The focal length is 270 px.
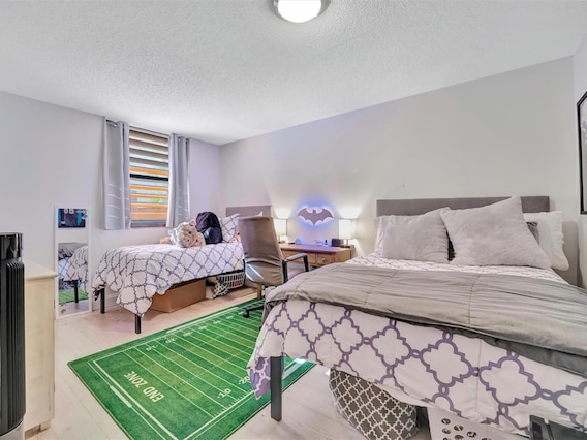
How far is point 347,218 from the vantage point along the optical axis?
11.4 feet

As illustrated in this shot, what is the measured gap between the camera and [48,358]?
1.38 meters

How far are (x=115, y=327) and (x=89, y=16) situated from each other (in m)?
2.62

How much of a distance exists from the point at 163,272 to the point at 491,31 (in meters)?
3.40

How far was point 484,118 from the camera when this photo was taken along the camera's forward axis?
2635mm

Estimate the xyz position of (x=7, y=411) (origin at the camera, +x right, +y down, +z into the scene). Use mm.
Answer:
(-968, 649, 884)

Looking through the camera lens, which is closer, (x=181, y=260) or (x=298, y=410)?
(x=298, y=410)

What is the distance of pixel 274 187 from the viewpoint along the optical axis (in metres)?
4.17

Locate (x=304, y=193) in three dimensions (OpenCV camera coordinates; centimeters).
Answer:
(15, -38, 386)

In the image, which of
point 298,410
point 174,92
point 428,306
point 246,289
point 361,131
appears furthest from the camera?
point 246,289

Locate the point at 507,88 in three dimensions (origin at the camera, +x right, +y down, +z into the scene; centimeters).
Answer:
(196, -121, 252)

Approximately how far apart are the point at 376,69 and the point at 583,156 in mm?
1672

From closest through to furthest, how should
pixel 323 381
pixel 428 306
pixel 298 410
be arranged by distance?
pixel 428 306, pixel 298 410, pixel 323 381

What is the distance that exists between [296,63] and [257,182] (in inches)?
90.7

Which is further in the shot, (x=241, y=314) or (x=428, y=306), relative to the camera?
(x=241, y=314)

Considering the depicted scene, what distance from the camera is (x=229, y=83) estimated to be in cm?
257

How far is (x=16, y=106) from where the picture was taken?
269cm

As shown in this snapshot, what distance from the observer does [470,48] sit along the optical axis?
213cm

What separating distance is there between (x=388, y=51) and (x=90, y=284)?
157 inches

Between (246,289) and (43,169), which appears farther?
(246,289)

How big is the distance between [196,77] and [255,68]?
0.58 meters

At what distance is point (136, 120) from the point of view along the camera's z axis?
3450mm

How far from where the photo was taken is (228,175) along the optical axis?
4763 millimetres
